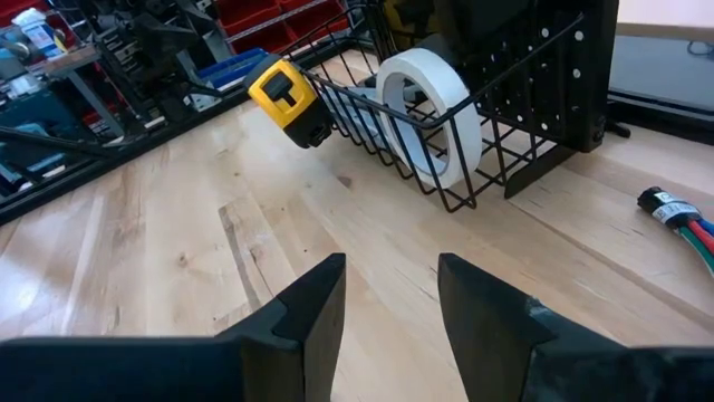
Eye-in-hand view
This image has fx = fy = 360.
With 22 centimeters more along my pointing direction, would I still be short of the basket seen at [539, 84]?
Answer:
No.
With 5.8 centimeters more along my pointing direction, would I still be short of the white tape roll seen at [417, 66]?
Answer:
Yes.
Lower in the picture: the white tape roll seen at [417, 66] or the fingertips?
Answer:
The fingertips.
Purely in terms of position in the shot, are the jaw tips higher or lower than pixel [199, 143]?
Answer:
Lower.
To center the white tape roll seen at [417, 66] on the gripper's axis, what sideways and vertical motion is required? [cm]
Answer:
2.3 centimeters to the right / 5.6 centimeters up.
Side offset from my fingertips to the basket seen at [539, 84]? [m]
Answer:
0.116 meters to the right.
